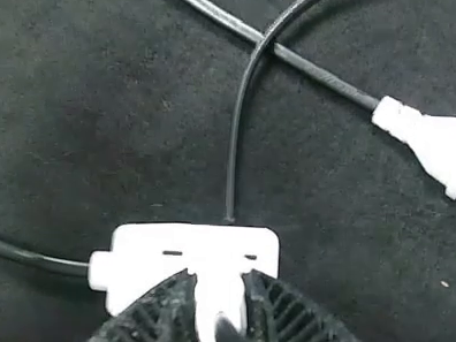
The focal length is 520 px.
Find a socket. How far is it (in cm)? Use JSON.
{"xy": [185, 252], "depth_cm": 14.9}
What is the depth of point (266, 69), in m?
0.187
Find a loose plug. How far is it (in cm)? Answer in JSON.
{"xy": [438, 147], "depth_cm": 16.9}
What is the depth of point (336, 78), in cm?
18.2
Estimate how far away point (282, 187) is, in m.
0.178
